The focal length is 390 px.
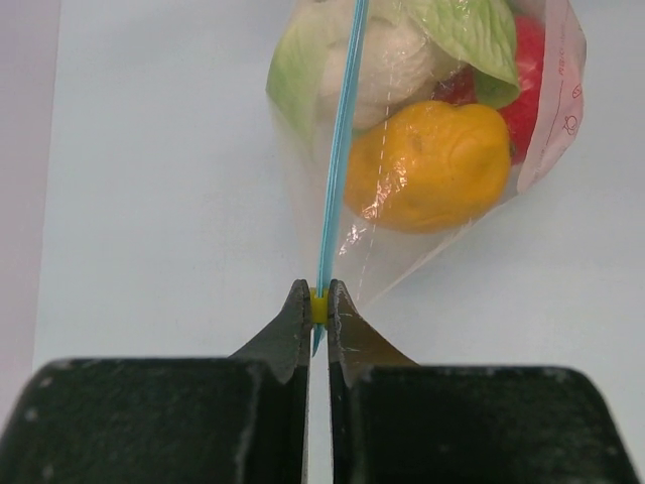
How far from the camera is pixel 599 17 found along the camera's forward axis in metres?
0.283

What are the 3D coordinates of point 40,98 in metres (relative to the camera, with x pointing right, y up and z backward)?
(-0.405, 0.199, -0.529)

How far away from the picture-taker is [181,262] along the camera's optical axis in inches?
17.03

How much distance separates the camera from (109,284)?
1.558ft

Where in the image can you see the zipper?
(338, 151)

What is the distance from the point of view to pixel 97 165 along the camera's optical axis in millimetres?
500

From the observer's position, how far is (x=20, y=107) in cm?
50.7

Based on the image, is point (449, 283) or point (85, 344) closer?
point (449, 283)

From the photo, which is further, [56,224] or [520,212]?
[56,224]

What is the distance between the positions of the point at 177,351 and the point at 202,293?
2.84 inches

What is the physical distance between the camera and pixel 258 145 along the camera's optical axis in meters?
0.403

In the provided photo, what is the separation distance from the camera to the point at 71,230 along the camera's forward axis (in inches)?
20.10

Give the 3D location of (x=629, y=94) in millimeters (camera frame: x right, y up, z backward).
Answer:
(213, 104, -273)

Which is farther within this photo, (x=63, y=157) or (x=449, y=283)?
(x=63, y=157)

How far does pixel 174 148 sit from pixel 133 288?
174 mm

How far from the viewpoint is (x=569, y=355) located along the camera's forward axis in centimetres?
27.5

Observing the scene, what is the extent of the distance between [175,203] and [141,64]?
195 mm

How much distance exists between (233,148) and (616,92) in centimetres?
34.1
